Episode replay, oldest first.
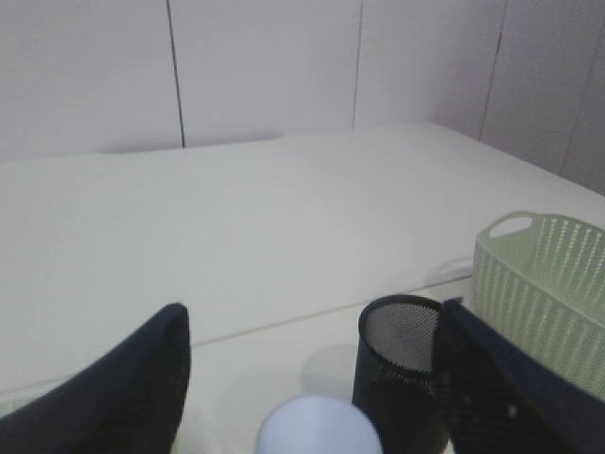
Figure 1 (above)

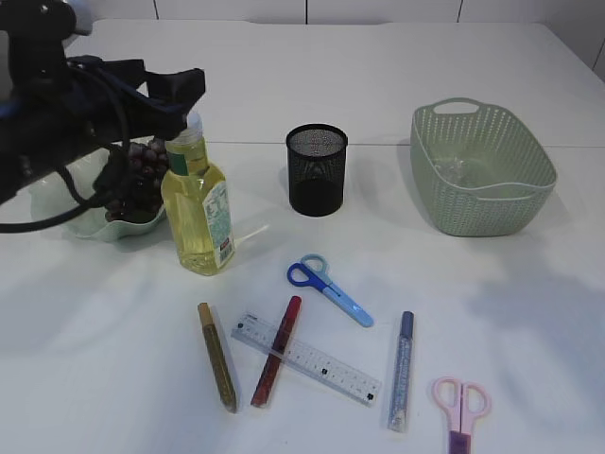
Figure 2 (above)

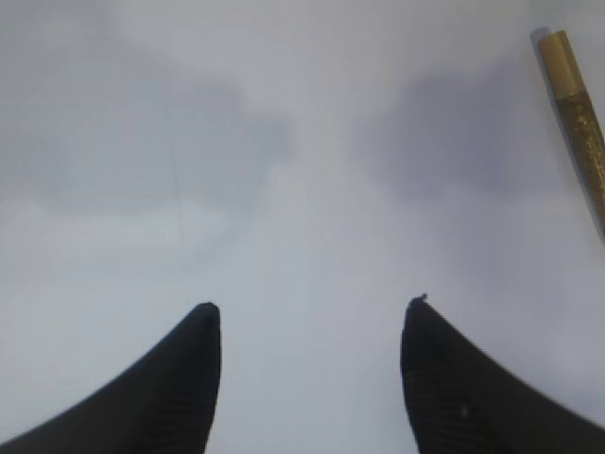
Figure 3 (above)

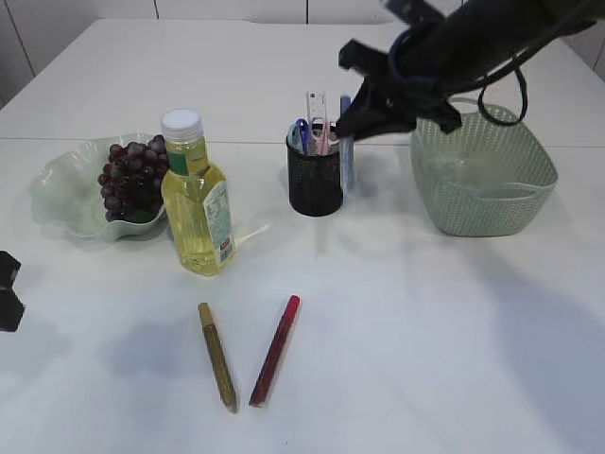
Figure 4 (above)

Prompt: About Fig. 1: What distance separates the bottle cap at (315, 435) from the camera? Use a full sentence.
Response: The range from the camera to the bottle cap at (315, 435) is 14.0 centimetres.

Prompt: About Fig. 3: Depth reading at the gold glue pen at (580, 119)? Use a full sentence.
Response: The gold glue pen at (580, 119) has a depth from the camera of 23.5 centimetres.

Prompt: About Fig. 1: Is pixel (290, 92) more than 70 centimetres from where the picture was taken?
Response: yes

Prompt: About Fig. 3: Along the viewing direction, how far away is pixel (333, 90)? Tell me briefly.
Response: The camera sees pixel (333, 90) at a depth of 23.1 centimetres.

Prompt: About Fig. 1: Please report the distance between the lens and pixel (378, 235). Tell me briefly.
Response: Pixel (378, 235) appears at a camera distance of 64.6 centimetres.

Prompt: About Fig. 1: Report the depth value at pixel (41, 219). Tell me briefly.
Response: The camera sees pixel (41, 219) at a depth of 65.2 centimetres.

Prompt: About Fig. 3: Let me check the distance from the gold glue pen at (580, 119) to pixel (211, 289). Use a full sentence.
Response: distance from the gold glue pen at (580, 119) to pixel (211, 289) is roughly 20.4 centimetres

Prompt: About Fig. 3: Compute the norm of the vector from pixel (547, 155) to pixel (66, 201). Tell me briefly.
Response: The 3D distance between pixel (547, 155) and pixel (66, 201) comes to 24.3 centimetres.

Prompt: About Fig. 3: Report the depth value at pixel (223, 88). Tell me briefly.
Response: The image puts pixel (223, 88) at a depth of 22.7 centimetres.

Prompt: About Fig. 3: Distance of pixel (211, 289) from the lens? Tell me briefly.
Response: The camera is separated from pixel (211, 289) by 23.6 centimetres.

